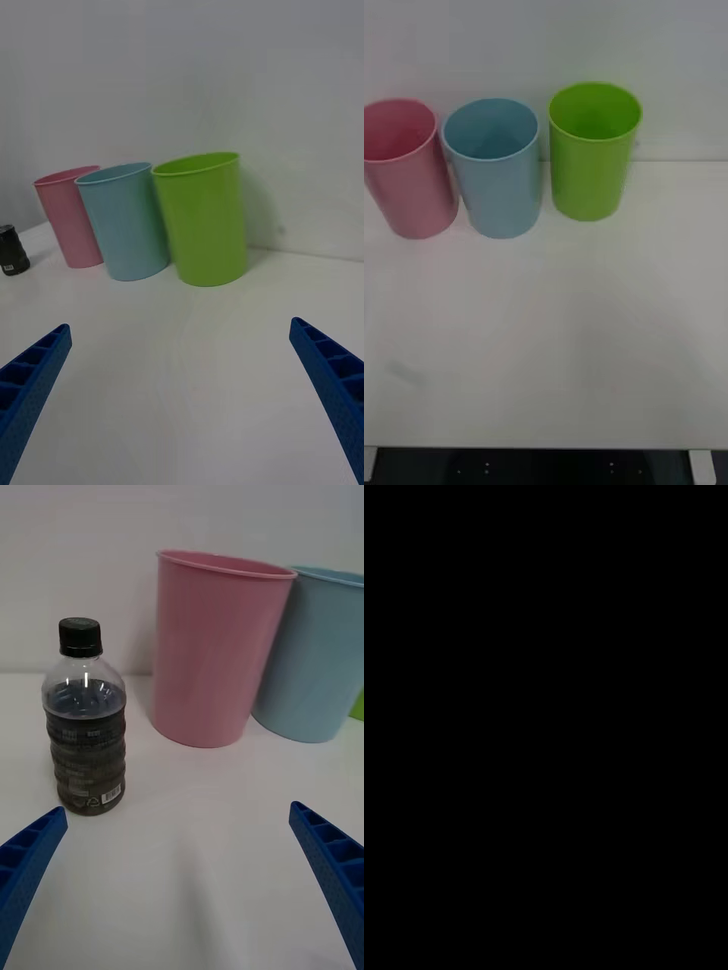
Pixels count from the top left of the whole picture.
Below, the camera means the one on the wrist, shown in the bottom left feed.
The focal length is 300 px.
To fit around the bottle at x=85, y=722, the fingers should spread 0.06 m.
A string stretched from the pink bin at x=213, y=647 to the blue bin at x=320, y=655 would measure 0.16 m.
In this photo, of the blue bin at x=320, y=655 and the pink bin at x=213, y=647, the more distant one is the blue bin.
